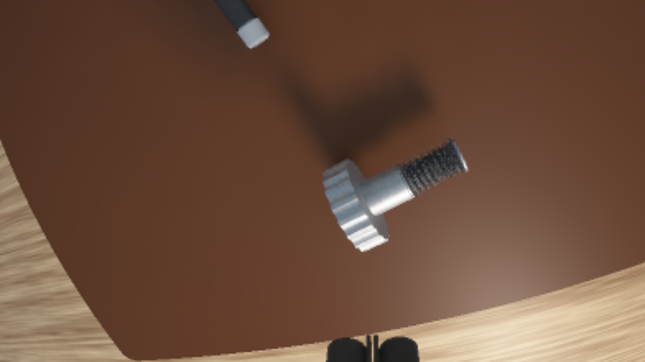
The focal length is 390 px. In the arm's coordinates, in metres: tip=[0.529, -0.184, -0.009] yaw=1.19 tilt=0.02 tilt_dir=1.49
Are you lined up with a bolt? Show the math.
Bolt: at (384, 191)
Going straight down, the gripper lands at: (367, 236)
Offset right in the image ≈ 0.007 m
Offset up in the image ≈ 0.036 m
Image right, in the arm's axes = (cos(yaw), sin(yaw)) = (cos(1.19), sin(1.19)) = (0.372, 0.928)
Image up, in the arm's axes = (-sin(yaw), cos(yaw)) = (-0.928, 0.372)
Move = offset right × image right + offset up × image up = 0.007 × (0.372, 0.928) + 0.036 × (-0.928, 0.372) = (-0.031, 0.020) m
Goal = tip + move = (0.529, -0.184) + (-0.031, 0.020) = (0.498, -0.164) m
Length of the move = √((-0.031)² + 0.020²) = 0.037 m
Lined up (within 0.02 m)? 0.037 ≥ 0.02, so no
